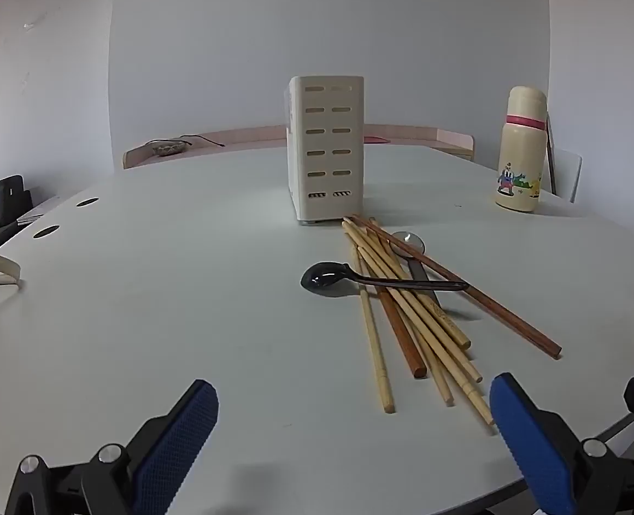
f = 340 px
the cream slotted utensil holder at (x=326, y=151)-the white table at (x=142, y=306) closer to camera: The white table.
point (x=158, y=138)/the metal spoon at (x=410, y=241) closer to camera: The metal spoon at (x=410, y=241).
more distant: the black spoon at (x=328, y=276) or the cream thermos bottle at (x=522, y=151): The cream thermos bottle.
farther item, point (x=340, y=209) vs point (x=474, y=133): Point (x=474, y=133).
